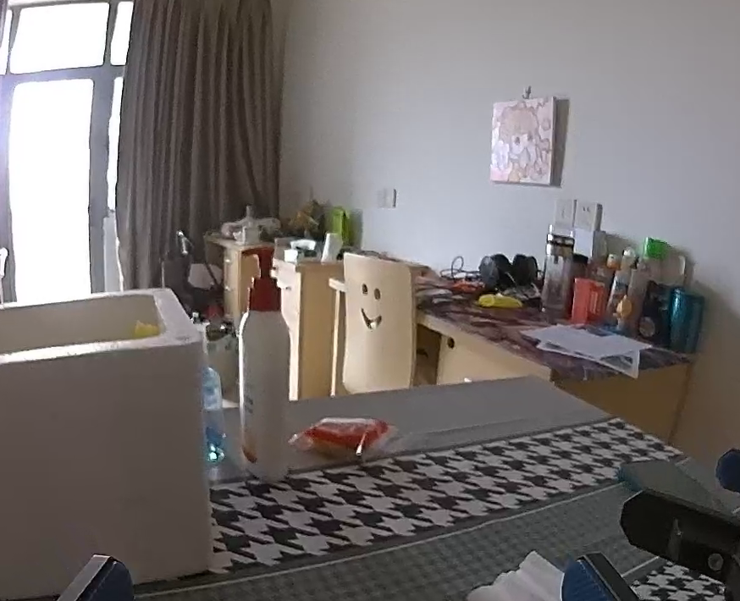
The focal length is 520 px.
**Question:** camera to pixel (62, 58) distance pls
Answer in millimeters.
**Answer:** 3115 mm

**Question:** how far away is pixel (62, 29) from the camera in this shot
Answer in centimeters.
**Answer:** 306.0 cm

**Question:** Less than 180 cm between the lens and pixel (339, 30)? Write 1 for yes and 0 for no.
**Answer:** 0

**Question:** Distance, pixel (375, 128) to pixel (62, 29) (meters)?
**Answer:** 2.649 m

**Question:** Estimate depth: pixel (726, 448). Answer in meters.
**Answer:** 1.031 m

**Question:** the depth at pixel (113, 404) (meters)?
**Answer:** 0.252 m

